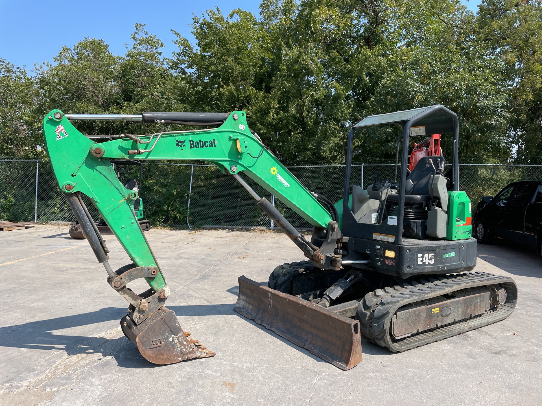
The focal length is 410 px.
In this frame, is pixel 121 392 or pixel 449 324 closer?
pixel 121 392

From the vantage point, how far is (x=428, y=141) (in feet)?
22.0

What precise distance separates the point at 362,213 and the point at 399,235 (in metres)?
0.74

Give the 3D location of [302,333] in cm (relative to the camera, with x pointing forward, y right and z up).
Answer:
(474, 37, -151)

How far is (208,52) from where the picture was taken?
15.0 m

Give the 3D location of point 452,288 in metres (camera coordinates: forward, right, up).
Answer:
(4.89, 2.17, -1.03)

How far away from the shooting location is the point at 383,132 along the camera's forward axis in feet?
41.0

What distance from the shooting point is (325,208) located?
17.2 feet

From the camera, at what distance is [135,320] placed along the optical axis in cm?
407

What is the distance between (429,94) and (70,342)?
1084cm

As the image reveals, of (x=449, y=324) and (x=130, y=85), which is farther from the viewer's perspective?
(x=130, y=85)

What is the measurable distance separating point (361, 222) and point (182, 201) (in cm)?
1061

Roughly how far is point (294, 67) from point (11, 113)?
496 inches

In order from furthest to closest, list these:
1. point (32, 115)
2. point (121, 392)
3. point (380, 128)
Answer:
point (32, 115) > point (380, 128) > point (121, 392)

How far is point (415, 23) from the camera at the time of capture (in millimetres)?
14727

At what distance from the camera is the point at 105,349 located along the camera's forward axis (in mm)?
4605

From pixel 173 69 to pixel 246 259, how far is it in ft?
32.1

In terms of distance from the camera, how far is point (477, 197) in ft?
40.6

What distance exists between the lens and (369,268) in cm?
514

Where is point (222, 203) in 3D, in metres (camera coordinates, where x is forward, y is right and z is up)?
(14.62, -1.74, -0.04)

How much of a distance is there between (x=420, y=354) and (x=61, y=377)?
3741 millimetres

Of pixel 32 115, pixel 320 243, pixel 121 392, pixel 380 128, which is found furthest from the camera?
pixel 32 115

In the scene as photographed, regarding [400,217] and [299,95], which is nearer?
[400,217]
